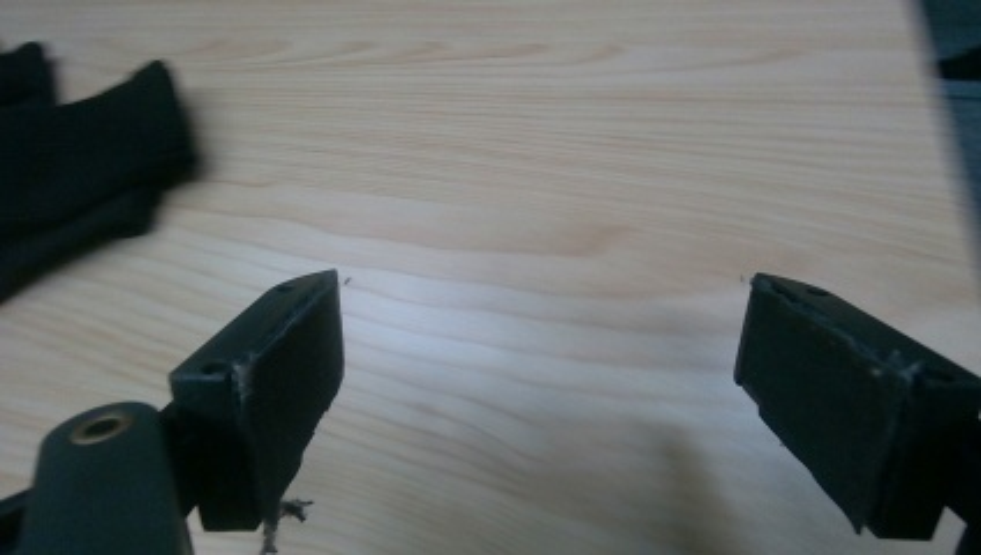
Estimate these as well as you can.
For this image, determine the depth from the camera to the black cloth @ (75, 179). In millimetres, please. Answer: Roughly 197 mm from the viewpoint.
